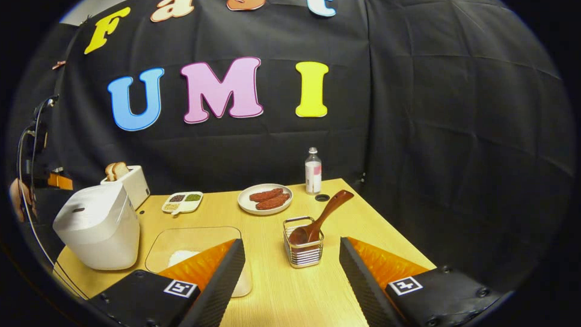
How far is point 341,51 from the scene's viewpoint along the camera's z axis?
0.839 metres

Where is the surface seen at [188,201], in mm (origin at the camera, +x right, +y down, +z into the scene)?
(-408, 174, 684)

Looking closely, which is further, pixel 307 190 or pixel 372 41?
pixel 372 41

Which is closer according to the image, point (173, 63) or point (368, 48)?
point (173, 63)

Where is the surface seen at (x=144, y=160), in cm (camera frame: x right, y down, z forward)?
(-71.5, -0.7, 74.3)

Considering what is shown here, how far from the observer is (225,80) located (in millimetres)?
747

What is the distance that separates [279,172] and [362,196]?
568mm

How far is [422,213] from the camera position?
0.767 metres

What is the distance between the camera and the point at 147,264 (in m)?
0.317

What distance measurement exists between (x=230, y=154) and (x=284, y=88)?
16.88 inches

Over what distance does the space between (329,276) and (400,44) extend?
112.7 centimetres

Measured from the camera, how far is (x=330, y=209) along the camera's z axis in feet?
1.223

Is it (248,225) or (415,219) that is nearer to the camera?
(248,225)

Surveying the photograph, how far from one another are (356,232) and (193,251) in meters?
0.446

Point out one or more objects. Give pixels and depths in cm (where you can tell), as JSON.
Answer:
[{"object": "table", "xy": [290, 308]}, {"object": "wire chopstick holder", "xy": [303, 247]}, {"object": "small bottle", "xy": [313, 171], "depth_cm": 69.9}, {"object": "wooden spoon", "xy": [326, 215]}]

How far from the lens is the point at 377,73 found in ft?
2.857

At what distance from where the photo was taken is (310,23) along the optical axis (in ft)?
2.450

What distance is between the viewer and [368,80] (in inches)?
36.46
